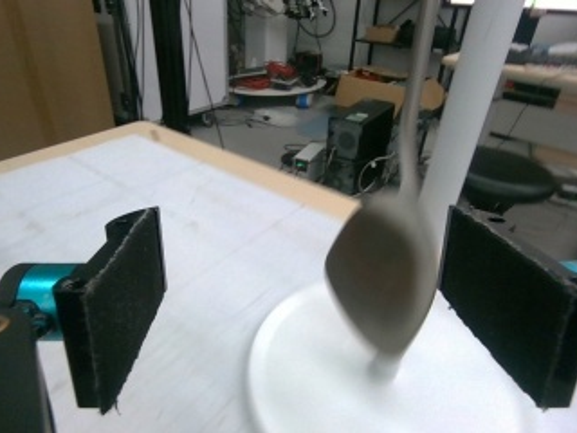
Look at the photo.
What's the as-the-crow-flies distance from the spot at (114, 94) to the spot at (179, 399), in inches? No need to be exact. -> 92 in
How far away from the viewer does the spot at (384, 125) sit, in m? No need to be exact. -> 1.89 m
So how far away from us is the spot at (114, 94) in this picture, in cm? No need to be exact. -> 224 cm
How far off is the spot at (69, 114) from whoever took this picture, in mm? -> 1908 mm
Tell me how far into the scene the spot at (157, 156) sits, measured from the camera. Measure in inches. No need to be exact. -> 25 in
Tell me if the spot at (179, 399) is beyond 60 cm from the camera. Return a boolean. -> false
